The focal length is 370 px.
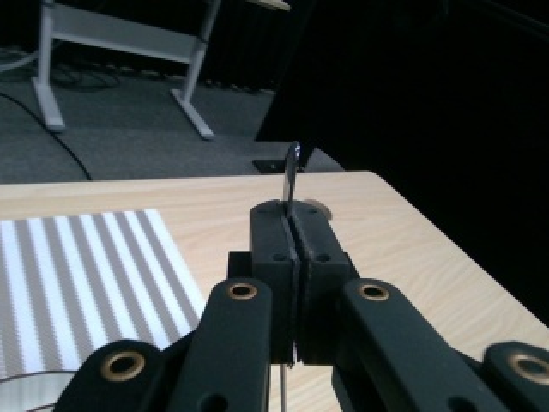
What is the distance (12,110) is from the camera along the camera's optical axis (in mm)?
1480

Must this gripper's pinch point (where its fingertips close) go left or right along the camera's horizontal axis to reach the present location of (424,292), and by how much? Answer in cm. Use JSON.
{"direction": "right", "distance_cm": 19.9}

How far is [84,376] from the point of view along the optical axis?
51 mm

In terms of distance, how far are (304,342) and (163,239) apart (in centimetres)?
32.6

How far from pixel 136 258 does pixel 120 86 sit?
1949mm

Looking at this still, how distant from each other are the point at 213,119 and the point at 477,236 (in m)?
1.53

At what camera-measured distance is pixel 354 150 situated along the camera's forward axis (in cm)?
170.4

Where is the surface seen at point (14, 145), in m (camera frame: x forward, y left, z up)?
(1.337, 0.981, 0.230)

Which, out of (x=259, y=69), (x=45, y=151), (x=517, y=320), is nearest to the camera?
(x=517, y=320)

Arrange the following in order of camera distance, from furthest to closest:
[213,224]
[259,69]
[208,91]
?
[259,69] > [208,91] > [213,224]

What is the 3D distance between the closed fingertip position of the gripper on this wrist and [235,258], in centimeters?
2.5

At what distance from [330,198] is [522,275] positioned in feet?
2.49

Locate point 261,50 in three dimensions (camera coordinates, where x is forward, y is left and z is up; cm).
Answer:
(257.1, 9.2, 107.4)

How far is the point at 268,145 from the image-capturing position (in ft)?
7.22

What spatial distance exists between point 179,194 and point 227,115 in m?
1.93

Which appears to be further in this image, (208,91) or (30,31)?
(208,91)

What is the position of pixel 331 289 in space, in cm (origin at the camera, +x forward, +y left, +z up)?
(8.0, -1.2, -1.8)

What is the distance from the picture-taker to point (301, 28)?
152.3 cm

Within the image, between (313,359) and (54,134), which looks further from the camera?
(54,134)

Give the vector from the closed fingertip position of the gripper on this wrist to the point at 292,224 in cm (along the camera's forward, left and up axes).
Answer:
(-1.6, -0.2, 0.3)

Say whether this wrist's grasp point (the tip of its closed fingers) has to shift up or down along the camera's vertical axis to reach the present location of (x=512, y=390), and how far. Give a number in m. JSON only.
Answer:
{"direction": "down", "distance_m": 0.018}

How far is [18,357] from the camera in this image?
0.24m

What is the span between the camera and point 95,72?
2.02m

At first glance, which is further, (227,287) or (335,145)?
(335,145)

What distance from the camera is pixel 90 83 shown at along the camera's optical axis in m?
1.91

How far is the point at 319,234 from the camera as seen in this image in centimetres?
9.1

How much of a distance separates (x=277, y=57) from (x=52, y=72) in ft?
4.87
